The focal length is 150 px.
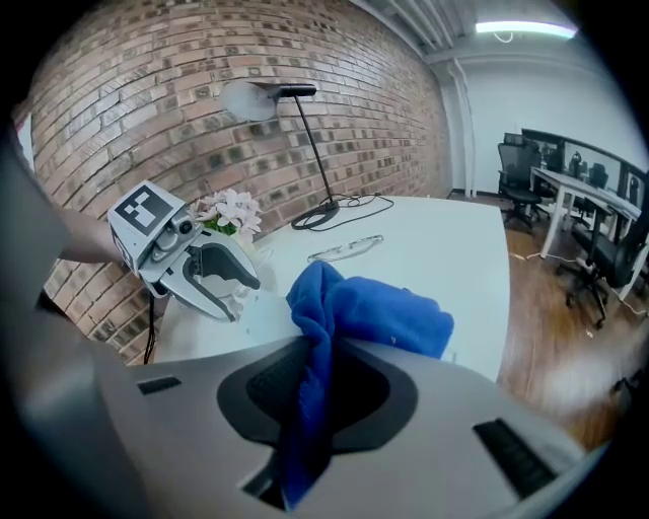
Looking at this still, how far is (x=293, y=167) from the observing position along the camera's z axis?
1.704 feet

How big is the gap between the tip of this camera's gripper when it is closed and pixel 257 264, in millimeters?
290

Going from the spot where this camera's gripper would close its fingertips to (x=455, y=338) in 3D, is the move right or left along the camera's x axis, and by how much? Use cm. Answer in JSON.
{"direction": "right", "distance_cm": 13.4}

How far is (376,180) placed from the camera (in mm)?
840

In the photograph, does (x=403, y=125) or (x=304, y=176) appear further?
(x=403, y=125)

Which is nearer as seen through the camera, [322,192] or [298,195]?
[298,195]

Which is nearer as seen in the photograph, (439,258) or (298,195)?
(439,258)

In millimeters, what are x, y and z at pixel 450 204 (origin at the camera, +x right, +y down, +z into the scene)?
(370, -155, 355)

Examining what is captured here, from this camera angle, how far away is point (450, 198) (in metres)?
2.27

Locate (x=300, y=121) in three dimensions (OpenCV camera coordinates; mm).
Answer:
(-89, -530, 471)

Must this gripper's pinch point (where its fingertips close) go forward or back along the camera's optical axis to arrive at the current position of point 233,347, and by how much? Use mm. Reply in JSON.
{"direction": "forward", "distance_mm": 61}

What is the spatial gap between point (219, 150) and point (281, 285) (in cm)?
45.4

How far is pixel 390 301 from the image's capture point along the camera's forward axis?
101 millimetres

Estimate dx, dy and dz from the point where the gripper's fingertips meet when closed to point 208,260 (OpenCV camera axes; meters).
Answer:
(-0.158, -0.049, 0.081)

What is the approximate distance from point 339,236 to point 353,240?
0.04 m

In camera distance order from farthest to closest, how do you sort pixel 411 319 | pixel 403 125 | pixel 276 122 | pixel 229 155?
pixel 403 125 > pixel 276 122 > pixel 229 155 > pixel 411 319

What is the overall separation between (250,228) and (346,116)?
2.372 feet

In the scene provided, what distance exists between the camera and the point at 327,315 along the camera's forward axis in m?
0.10

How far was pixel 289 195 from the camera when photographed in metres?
0.54

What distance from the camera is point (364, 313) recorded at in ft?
0.33

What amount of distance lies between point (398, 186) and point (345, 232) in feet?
3.11

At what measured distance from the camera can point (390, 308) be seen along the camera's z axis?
0.10 metres

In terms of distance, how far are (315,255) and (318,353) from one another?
8.22 inches

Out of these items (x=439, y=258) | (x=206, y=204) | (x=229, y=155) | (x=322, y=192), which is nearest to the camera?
(x=439, y=258)

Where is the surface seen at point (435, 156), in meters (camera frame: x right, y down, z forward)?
(1.433, -1.295, 1.476)

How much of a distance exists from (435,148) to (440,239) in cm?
221.3

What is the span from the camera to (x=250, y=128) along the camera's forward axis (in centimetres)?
38.1
